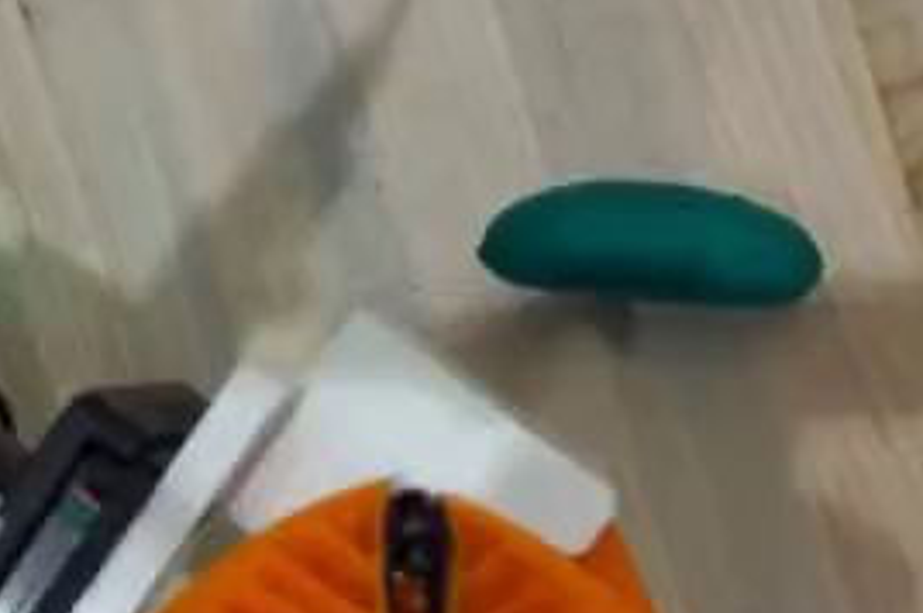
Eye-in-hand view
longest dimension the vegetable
3.5 in

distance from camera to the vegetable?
13.2 in

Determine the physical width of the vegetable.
1.3 in

